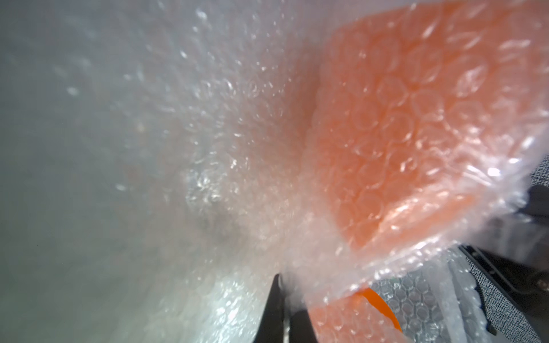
Can you tell if the spot at <173, 205> is more than 60 mm away from the camera? Reply YES or NO. -> YES
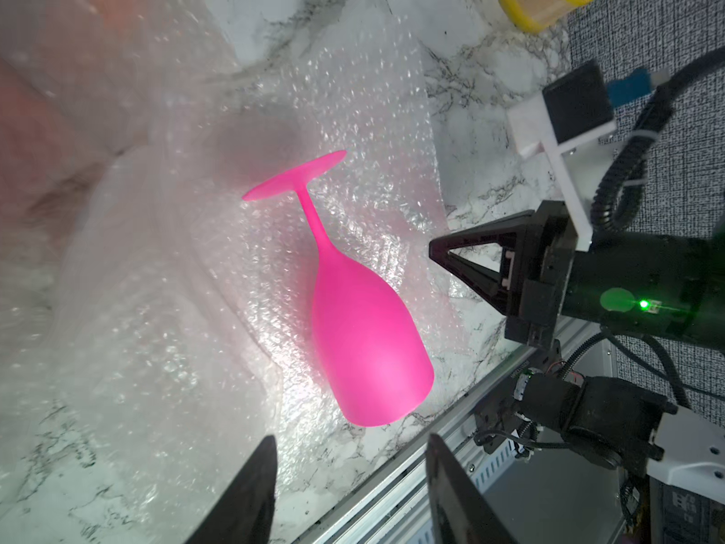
Can you tell if the spot at <699, 92> is more than 800 mm away from the camera? Reply YES or NO. -> NO
